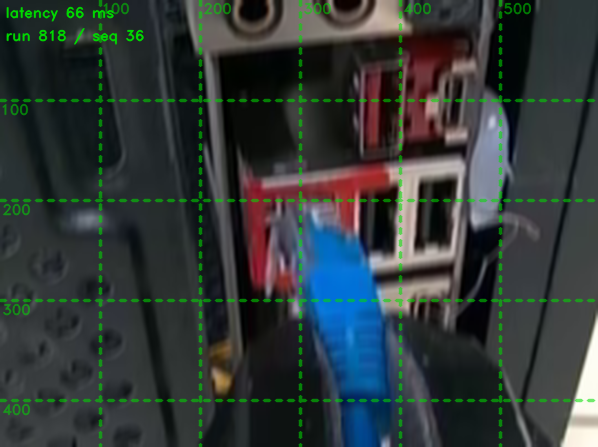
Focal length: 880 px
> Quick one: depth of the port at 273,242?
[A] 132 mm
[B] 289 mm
A
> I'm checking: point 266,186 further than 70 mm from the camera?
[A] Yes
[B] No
A
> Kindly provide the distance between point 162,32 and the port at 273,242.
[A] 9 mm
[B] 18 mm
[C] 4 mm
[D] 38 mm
D
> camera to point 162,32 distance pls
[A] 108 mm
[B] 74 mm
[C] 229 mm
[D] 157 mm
A
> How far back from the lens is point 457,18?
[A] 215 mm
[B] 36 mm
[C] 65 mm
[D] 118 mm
D
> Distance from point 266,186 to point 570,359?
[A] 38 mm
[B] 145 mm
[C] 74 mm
C
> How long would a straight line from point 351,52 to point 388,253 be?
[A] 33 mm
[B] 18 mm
A
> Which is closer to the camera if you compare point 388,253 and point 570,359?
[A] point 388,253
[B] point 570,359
A
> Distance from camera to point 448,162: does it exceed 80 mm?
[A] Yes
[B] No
A
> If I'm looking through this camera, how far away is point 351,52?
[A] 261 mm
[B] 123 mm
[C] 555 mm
B
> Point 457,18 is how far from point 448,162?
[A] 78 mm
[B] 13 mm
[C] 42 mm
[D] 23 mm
D
